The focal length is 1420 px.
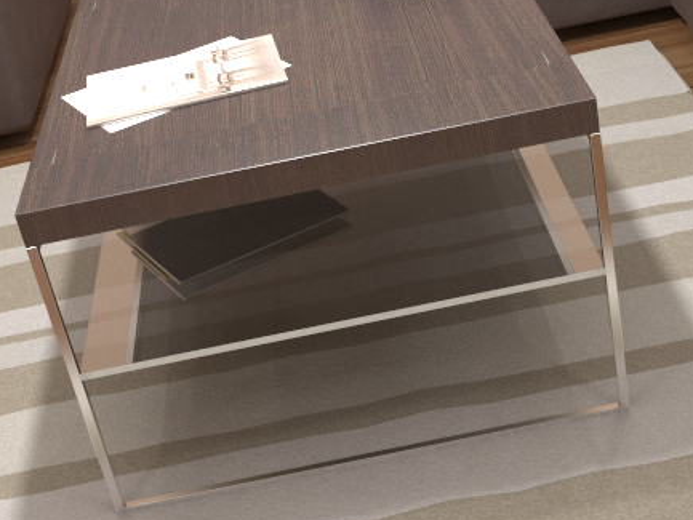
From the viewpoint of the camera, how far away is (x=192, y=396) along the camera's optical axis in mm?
2592

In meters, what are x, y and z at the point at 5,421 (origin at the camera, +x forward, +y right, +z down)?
(2.63, -0.63, 0.30)

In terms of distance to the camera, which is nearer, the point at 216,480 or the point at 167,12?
the point at 216,480

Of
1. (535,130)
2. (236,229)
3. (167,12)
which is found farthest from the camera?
(167,12)

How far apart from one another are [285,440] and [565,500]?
0.52 m

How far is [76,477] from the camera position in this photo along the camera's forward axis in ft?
7.99

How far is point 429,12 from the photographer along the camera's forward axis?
2.51 meters

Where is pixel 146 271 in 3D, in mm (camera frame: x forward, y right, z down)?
(2478, -347, 20)

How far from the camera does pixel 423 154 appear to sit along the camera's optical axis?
6.78 ft

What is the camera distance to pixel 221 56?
8.14 ft

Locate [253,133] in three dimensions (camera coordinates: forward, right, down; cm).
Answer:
(217, -14, -19)

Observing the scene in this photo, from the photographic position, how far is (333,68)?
2350mm

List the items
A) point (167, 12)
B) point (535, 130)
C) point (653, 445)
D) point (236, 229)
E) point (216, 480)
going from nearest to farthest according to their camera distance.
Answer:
1. point (535, 130)
2. point (653, 445)
3. point (216, 480)
4. point (236, 229)
5. point (167, 12)

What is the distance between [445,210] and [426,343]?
273 mm

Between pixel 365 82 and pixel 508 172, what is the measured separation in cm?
41

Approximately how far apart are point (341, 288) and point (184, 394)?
471mm

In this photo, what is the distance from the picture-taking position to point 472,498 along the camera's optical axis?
2175mm

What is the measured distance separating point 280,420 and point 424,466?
313 millimetres

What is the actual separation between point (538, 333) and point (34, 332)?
3.45 feet

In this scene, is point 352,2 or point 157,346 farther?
point 352,2

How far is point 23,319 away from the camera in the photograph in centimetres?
298

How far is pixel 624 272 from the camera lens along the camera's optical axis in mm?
2686

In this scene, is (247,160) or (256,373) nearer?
(247,160)
